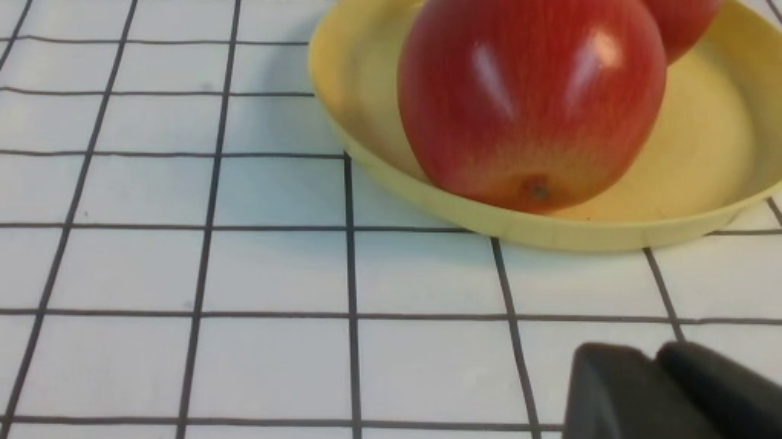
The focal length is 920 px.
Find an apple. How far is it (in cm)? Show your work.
Pixel: (531, 60)
Opposite edges: (401, 46), (656, 110)
Span in pixels = √((656 - 401)² + (110 - 46)²) = 263 px
Actual span ≈ 7.9 cm
Distance = focal length · actual span / span in pixels = 920 · 7.9 / 263 = 27.6 cm
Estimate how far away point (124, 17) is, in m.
0.416
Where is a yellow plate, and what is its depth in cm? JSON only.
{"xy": [709, 162], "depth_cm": 32.8}
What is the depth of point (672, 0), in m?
0.303
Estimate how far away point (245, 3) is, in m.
0.423
